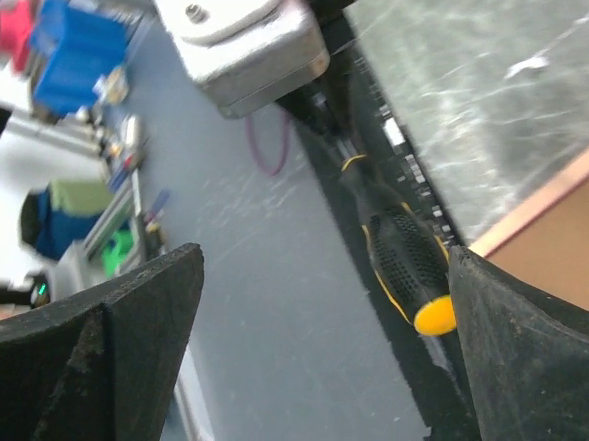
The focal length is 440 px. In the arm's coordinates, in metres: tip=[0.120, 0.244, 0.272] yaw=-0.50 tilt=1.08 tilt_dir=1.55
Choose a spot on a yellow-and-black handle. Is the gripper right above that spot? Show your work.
Yellow-and-black handle: at (408, 253)
Where the gripper would land: (382, 247)
Gap right in the image ≈ 0.011 m
Gap up in the image ≈ -0.002 m
Image right, in the arm's axes = (cos(yaw), sin(yaw)) = (cos(-0.50), sin(-0.50)) = (0.878, -0.479)
Image up, in the arm's axes = (-sin(yaw), cos(yaw)) = (0.479, 0.878)
Move = gap right × image right + gap up × image up = 0.011 × (0.878, -0.479) + (-0.002) × (0.479, 0.878) = (0.009, -0.007) m
Goal = tip + move = (0.120, 0.244) + (0.009, -0.007) = (0.129, 0.237) m
Distance to move = √(0.009² + (-0.007)²) = 0.011 m
Lined up (within 0.02 m)? 0.011 < 0.02, so yes
